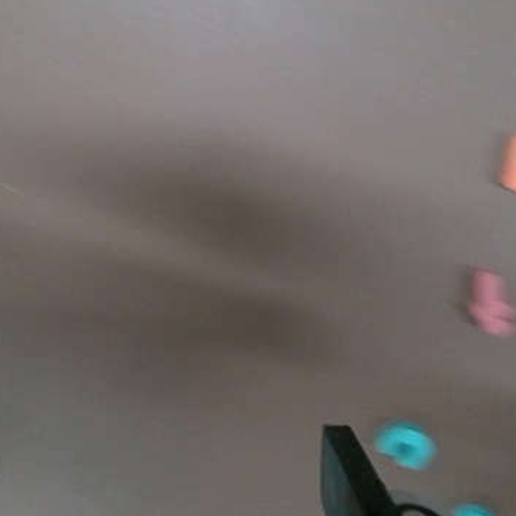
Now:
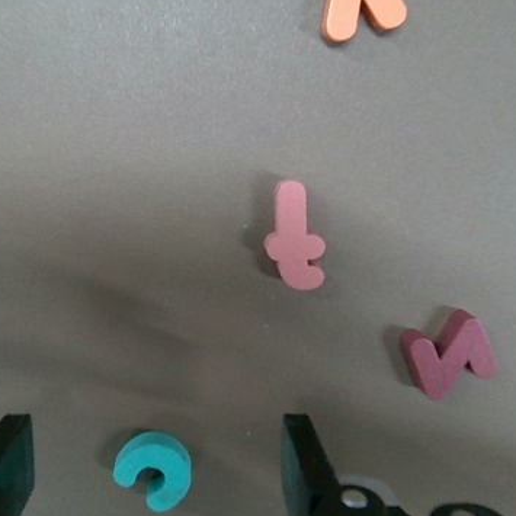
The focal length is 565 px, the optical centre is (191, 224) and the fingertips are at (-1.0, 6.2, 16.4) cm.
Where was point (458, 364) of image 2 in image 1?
out of view
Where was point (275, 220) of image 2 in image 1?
[475, 294]
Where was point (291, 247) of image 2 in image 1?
[487, 310]
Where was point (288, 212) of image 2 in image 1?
[485, 291]
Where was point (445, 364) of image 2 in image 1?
out of view
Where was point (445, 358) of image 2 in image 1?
out of view
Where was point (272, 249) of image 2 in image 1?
[473, 311]
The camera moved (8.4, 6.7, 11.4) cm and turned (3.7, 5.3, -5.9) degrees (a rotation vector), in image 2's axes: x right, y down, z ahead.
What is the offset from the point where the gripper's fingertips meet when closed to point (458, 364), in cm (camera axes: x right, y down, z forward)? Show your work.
In image 1: out of view, so can't triangulate
Estimated depth ≈ 17.5 cm
Right of the camera = (x − centre x) × depth / focal length = (458 − 191) × 17.5 / 565 = 8.3 cm
Down from the camera = (y − centre y) × depth / focal length = (364 − 224) × 17.5 / 565 = 4.3 cm
Offset = (right, down, depth) − fingertips = (8.3, 4.3, 17.5) − (-1.0, 6.2, 16.4) = (9.3, -1.9, 1.1) cm
Between the fingers? no
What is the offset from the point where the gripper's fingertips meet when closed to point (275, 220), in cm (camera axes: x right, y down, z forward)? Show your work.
In image 1: (475, 294)
Lens distortion: small
Without the rotation = (475, 294) rotated by (-3.7, -5.3, 5.9) degrees = (405, 353)
Disparity in y = 353 − 220 = 133 px
Pixels from centre = 353 − 224 = 129 px
Depth = (focal length × move down − pixels from centre × move ahead) / disparity = (565 × 6.7 − 129 × 11.4) / 133 = (3785.5 − 1470.6) / 133 = 2314.9 / 133 = 17.4 cm
Right of the camera = (x − centre x) × depth / focal length = (275 − 191) × 17.4 / 565 = 2.6 cm
Down from the camera = (y − centre y) × depth / focal length = (220 − 224) × 17.4 / 565 = -0.1 cm
Offset = (right, down, depth) − fingertips = (2.6, -0.1, 17.4) − (-1.0, 6.2, 16.4) = (3.6, -6.3, 1.0) cm
Between the fingers? no
